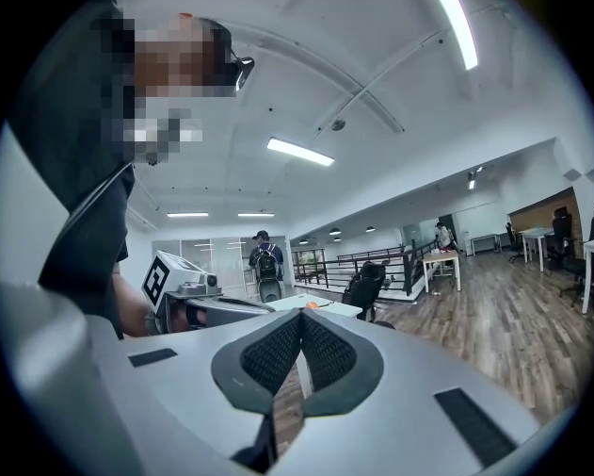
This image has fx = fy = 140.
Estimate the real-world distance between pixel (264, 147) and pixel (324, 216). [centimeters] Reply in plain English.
The estimated distance from pixel (324, 216) to pixel (264, 147) is 262.9 centimeters.
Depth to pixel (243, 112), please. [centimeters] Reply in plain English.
Along the camera's viewing axis, pixel (243, 112) is 187.1 centimeters out.
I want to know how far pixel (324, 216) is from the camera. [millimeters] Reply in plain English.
Pixel (324, 216) appears at a camera distance of 4420 millimeters.
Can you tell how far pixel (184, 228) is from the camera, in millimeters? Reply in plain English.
Measured from the camera, pixel (184, 228) is 4411 millimeters away.
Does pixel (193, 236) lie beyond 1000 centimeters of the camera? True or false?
false
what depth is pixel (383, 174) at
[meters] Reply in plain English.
From the lens, pixel (383, 174) is about 2.651 meters away.
